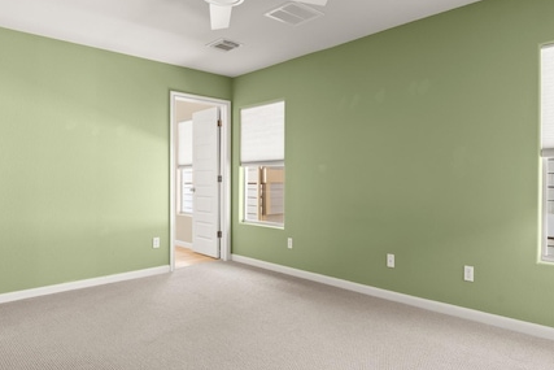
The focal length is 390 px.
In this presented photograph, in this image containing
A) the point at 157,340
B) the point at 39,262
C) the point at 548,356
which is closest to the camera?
the point at 548,356

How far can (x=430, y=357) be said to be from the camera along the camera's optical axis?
2552 mm

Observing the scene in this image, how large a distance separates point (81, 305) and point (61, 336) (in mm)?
777

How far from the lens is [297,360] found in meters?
2.61

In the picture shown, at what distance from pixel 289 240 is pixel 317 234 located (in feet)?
1.60

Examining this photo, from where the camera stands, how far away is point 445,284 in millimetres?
3335

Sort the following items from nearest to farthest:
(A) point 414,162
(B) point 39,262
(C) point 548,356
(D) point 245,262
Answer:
(C) point 548,356, (A) point 414,162, (B) point 39,262, (D) point 245,262

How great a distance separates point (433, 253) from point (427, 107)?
1.34 meters

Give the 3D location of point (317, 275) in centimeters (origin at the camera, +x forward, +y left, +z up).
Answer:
(455, -49, -106)

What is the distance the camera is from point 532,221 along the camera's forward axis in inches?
110

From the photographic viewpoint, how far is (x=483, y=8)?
119 inches

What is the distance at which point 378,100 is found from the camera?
152 inches

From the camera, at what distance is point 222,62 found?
5.06m

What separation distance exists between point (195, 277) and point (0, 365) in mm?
2296

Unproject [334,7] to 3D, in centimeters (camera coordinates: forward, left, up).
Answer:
(328, -50, 153)

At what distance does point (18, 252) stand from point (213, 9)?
3204 millimetres

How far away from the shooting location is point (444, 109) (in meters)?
3.31

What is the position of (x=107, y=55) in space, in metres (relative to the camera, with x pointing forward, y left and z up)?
(4.65, 1.93, 1.50)

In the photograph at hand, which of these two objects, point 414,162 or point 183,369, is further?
point 414,162

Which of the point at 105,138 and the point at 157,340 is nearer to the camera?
the point at 157,340

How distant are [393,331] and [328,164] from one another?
200 centimetres

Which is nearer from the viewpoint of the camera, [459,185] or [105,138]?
[459,185]

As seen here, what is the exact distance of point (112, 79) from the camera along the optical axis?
185 inches
